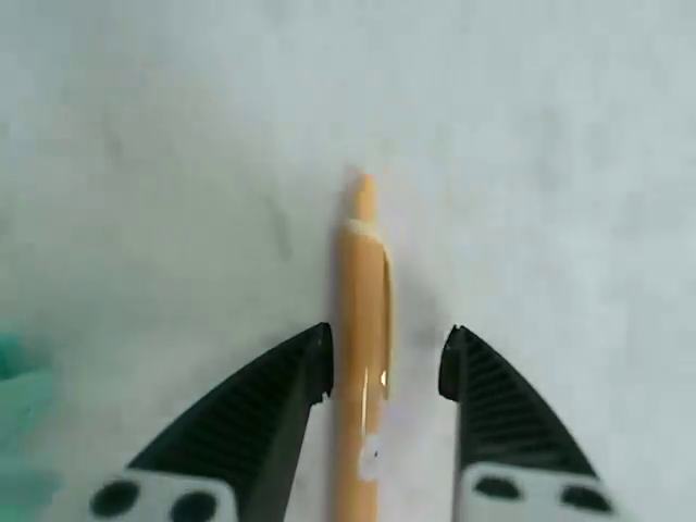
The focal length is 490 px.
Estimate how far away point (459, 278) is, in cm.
13.4
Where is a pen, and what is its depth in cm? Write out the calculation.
Position in the image: (361, 315)
Edge pixels: (335, 347), (392, 348)
Apparent size = √((392 - 335)² + (348 - 347)²) = 57 px
Real size ≈ 1.6 cm
Distance = focal length × real size / apparent size = 490 × 1.6 / 57 = 13.8 cm
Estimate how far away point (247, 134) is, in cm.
13.2
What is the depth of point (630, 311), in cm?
13.3
